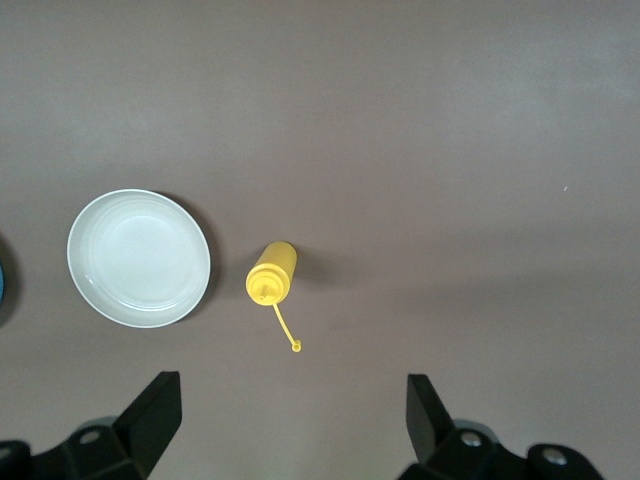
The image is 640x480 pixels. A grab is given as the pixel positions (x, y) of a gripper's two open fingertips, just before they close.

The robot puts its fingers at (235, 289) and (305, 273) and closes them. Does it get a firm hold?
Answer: Yes

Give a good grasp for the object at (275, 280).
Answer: [[242, 267], [297, 291]]

